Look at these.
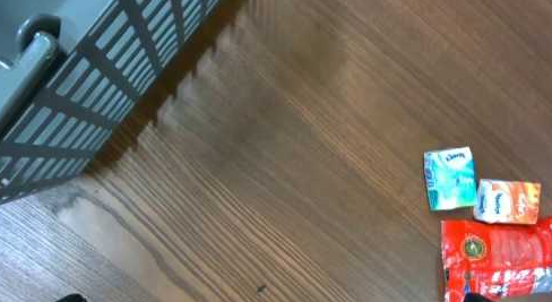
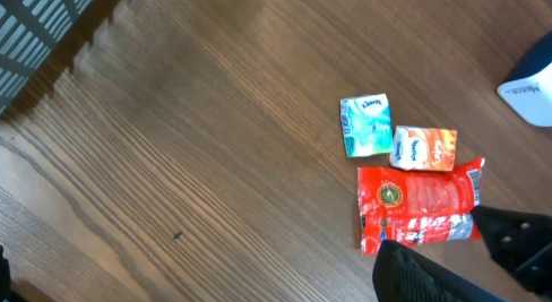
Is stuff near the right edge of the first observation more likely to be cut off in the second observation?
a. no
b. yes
a.
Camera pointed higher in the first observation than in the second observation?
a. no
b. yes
b.
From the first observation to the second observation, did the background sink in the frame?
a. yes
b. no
b.
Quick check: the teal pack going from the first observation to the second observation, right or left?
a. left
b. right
a.
